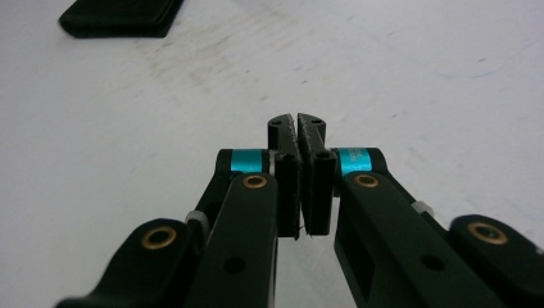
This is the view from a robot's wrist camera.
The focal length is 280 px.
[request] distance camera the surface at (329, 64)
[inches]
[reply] Estimated at 8.2 in.
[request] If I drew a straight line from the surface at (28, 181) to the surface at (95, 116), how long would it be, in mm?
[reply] 57 mm
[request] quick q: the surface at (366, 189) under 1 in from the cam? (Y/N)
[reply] N.
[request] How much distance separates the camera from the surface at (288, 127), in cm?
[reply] 11.1 cm.
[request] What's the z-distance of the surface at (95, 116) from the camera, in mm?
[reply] It's 197 mm away.
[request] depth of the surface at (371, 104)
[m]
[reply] It's about 0.182 m away.
